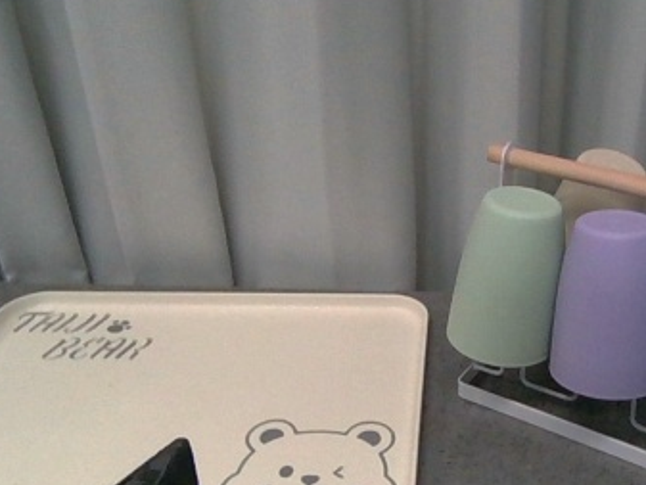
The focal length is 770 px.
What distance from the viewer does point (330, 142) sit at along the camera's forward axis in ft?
2.14

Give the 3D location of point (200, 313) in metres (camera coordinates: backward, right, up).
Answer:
(-0.713, -0.109, -0.065)

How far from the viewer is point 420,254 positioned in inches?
28.59

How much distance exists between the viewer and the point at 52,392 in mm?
626

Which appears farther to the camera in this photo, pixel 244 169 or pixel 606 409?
pixel 244 169

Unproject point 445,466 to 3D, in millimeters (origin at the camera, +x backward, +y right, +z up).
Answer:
(-504, 83, -152)

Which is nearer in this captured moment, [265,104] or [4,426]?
[4,426]

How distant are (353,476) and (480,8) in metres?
0.37

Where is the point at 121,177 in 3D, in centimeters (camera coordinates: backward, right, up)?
(-70.8, -17.4, 5.6)

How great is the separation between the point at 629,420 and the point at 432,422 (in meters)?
0.14

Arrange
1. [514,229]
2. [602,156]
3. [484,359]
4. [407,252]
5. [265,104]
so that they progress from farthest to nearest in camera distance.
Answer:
[407,252] → [265,104] → [602,156] → [484,359] → [514,229]

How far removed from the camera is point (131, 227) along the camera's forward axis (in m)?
0.73

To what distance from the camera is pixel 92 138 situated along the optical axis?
71.2 centimetres

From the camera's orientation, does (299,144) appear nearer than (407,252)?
Yes

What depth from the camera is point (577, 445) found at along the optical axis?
0.51 m

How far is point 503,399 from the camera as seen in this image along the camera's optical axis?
0.54 m

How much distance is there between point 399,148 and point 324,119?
0.235ft

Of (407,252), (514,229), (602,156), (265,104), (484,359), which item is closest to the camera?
(514,229)

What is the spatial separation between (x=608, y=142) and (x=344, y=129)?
23.0cm

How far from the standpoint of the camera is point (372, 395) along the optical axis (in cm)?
57.7

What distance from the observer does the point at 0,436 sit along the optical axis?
0.58 meters

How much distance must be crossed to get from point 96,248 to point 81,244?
0.051 feet

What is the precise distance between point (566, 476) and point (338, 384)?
0.631ft
